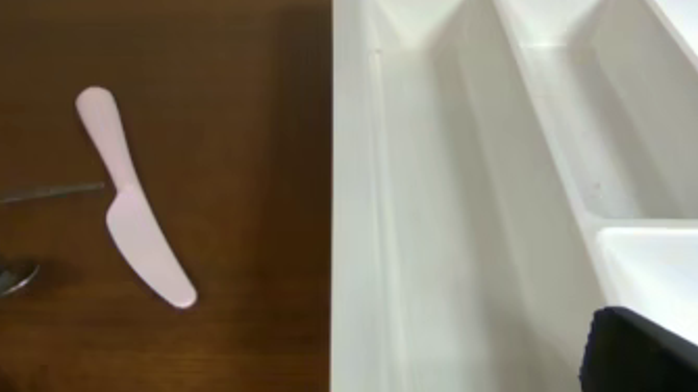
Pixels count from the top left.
Query: Sorting the handle at x=96, y=107 and the white plastic utensil at x=134, y=230 by pixel row counted from the top, largest first, which ends up first in the list: the white plastic utensil at x=134, y=230 or the handle at x=96, y=107?
Result: the white plastic utensil
Query: Suppose the image is a map with north at the bottom. Is the white plastic utensil at x=134, y=230 north of the handle at x=96, y=107?
Result: yes
